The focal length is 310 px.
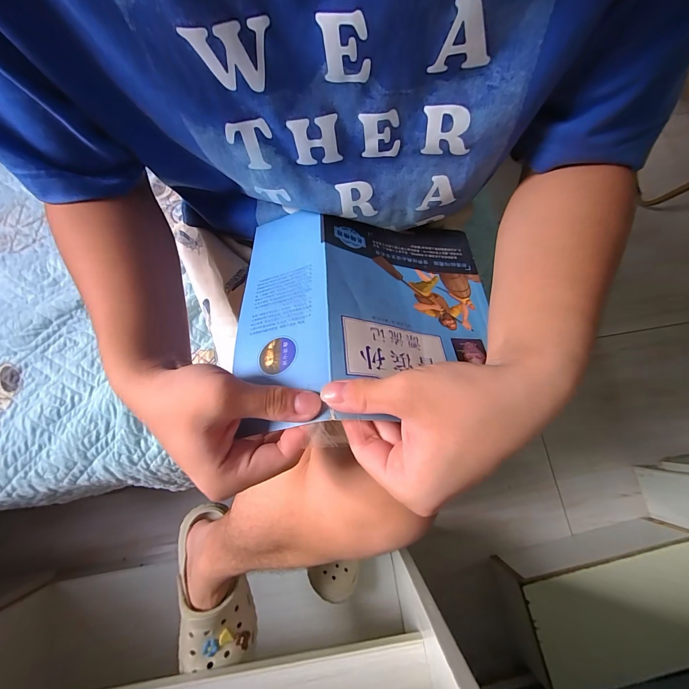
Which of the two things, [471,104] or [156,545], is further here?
[156,545]

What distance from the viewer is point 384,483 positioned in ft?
0.572

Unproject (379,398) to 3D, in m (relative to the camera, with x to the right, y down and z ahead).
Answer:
(0.019, 0.030, 0.174)

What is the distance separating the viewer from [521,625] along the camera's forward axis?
0.756m

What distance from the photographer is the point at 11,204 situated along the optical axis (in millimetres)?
513

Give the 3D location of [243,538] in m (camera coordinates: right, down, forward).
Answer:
(-0.113, 0.218, 0.353)

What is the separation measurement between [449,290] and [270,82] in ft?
0.720

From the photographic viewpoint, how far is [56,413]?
0.432m

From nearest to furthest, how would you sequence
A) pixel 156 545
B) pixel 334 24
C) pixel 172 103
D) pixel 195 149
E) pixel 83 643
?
pixel 334 24
pixel 172 103
pixel 195 149
pixel 83 643
pixel 156 545

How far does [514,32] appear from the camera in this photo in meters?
0.177

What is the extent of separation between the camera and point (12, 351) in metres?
0.451

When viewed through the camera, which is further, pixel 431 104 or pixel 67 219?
pixel 67 219

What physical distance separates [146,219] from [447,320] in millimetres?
286

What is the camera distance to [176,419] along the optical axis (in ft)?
0.595

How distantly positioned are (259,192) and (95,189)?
130 millimetres

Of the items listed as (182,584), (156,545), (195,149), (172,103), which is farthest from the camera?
(156,545)

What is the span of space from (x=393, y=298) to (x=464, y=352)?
0.254 ft

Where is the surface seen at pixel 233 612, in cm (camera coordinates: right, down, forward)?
(-17.6, 42.6, 49.9)

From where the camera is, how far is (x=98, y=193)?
0.848ft

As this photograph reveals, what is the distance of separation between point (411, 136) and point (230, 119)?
130 millimetres

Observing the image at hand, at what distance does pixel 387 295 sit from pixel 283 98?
0.160 metres

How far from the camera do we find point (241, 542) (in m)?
0.360

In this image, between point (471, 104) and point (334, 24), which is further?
point (471, 104)
